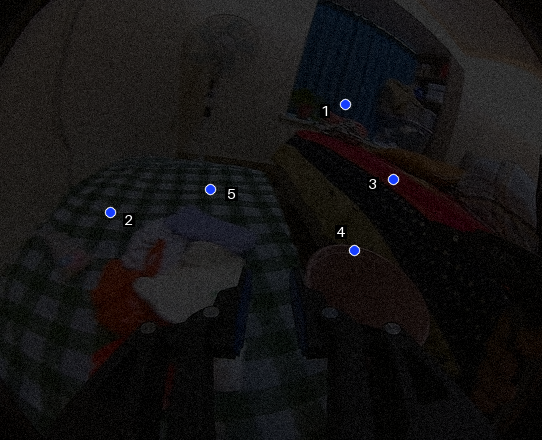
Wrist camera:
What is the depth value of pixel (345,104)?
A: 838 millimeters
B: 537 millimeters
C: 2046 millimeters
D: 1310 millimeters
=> C: 2046 millimeters
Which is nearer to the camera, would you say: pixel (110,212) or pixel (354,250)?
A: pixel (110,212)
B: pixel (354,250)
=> A: pixel (110,212)
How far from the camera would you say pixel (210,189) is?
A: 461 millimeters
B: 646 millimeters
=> A: 461 millimeters
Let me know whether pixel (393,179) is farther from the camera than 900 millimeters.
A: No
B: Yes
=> A: No
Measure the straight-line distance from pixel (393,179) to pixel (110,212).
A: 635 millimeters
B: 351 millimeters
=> A: 635 millimeters
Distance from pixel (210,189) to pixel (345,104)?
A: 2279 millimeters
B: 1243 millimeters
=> A: 2279 millimeters
